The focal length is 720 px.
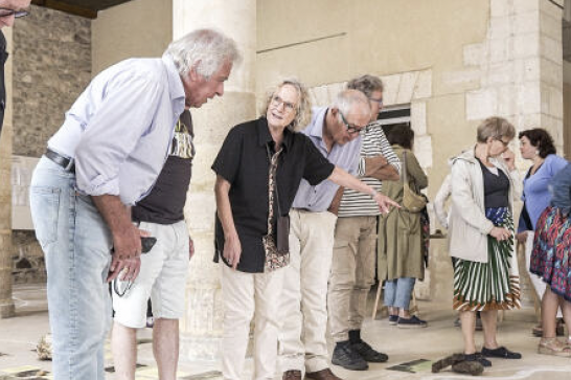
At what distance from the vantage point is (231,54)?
7.95ft

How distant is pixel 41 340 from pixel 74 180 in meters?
2.61

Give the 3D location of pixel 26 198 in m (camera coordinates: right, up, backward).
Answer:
(-3.84, -0.12, -10.88)

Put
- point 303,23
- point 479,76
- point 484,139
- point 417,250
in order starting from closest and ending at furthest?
point 484,139
point 417,250
point 479,76
point 303,23

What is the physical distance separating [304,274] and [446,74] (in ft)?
14.6

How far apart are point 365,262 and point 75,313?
242cm

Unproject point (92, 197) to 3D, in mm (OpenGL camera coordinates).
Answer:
(-538, -20, -2036)

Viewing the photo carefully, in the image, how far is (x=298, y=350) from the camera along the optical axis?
3.38m

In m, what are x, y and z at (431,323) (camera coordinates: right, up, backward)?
(1.18, -1.08, -5.76)

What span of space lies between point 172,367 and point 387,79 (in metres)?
5.54

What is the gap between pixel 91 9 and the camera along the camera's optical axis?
1184cm

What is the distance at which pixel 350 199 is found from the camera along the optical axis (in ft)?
13.5

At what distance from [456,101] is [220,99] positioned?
368 centimetres

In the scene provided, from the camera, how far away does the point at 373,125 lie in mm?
4383

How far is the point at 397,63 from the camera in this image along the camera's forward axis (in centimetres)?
779

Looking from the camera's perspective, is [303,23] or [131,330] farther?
[303,23]

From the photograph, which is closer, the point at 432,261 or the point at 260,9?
the point at 432,261

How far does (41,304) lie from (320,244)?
5063 millimetres

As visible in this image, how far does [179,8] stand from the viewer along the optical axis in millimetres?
4379

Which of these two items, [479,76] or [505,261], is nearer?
[505,261]

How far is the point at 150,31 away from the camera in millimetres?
10987

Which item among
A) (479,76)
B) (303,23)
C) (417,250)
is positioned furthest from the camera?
(303,23)

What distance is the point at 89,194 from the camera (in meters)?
2.03
